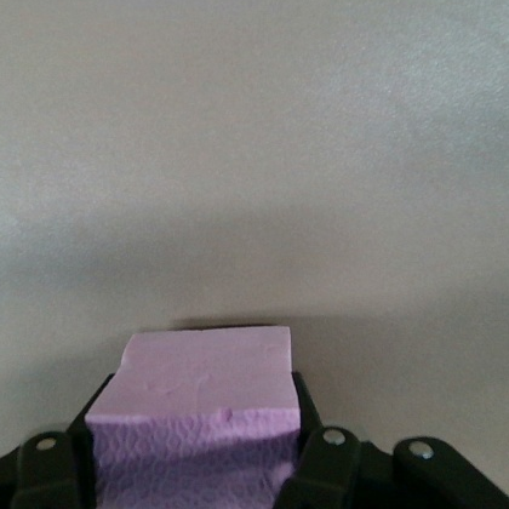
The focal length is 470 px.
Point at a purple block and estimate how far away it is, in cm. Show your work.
Position in the image: (193, 424)
Edges: (87, 424), (298, 416)
Span in pixels = √((298 − 87)² + (424 − 416)²) = 211 px
Actual span ≈ 5.5 cm
Depth = focal length × actual span / span in pixels = 470 × 5.5 / 211 = 12.3 cm
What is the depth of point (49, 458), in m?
0.11
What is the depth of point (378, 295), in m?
0.18
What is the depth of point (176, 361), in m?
0.16
